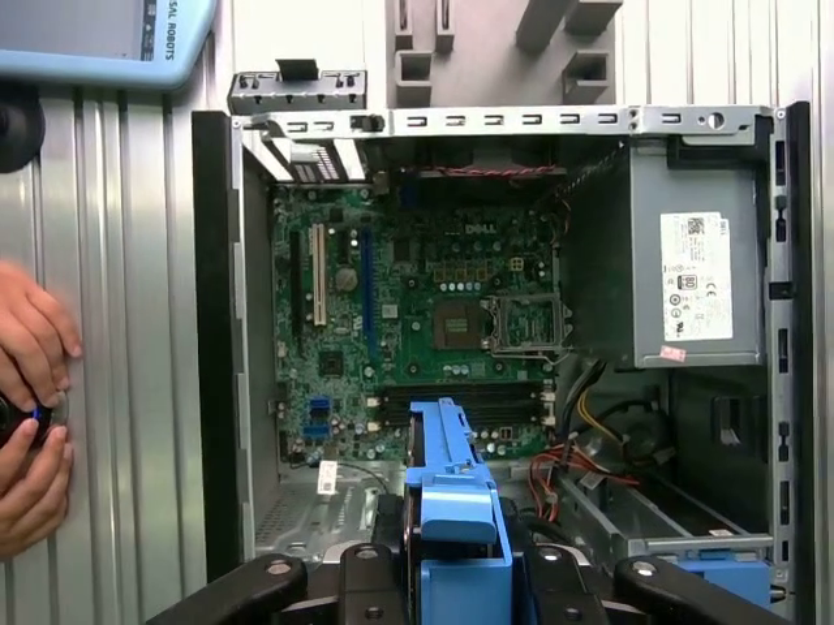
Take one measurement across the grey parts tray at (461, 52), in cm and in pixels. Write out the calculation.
Actual size ≈ 18.4 cm
Opposite edges: (391, 54), (613, 54)
Size in pixels = 613 - 391 = 222 px
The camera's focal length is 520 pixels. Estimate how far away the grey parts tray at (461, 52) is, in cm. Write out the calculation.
Depth = focal length · actual size / size in pixels = 520 · 18.4 / 222 = 43.1 cm
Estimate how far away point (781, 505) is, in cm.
30.7
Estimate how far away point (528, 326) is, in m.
0.45
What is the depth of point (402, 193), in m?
0.44
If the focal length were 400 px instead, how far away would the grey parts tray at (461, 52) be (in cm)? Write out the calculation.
Depth = focal length · actual size / size in pixels = 400 · 18.4 / 222 = 33.2 cm
